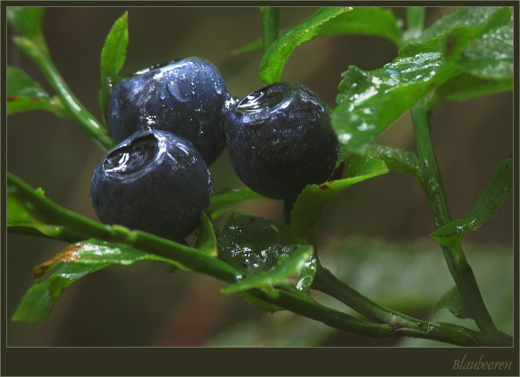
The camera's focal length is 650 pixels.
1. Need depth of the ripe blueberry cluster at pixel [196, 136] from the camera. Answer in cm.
4.3 centimeters
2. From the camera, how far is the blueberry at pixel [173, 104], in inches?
1.7 inches
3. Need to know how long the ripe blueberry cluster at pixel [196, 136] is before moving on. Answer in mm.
15 millimeters
